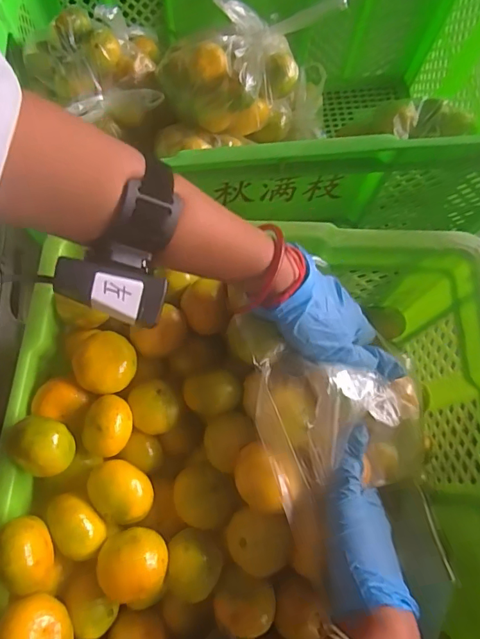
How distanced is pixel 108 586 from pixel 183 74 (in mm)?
525

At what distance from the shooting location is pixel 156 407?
0.364 m

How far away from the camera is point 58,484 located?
355 mm

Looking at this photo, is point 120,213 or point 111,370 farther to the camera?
point 111,370

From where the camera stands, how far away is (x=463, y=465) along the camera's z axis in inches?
17.04

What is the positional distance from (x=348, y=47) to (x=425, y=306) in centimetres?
51.8

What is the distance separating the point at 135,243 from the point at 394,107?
559 mm

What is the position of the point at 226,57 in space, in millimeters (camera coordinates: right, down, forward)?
(-22, -308, 515)

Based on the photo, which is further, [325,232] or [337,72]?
[337,72]

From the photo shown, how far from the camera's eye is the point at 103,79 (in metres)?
0.559

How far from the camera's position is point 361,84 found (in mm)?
833

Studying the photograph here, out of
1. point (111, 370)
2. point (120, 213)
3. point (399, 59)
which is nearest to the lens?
point (120, 213)

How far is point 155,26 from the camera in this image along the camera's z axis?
68.4cm

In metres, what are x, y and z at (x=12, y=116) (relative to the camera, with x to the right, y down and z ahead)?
(-0.111, -0.099, 0.201)

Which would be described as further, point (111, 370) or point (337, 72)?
point (337, 72)

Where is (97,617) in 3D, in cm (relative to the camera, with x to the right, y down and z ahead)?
(-11.0, 22.0, 33.2)

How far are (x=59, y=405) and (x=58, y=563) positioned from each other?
11.7 cm

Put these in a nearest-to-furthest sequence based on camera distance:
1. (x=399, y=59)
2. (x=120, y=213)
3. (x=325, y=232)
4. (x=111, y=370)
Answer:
(x=120, y=213), (x=111, y=370), (x=325, y=232), (x=399, y=59)

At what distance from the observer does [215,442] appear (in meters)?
0.371

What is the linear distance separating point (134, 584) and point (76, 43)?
1.924ft

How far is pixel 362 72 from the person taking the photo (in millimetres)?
818

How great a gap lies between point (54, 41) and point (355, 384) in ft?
1.738

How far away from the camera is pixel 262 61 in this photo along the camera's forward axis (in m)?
0.546
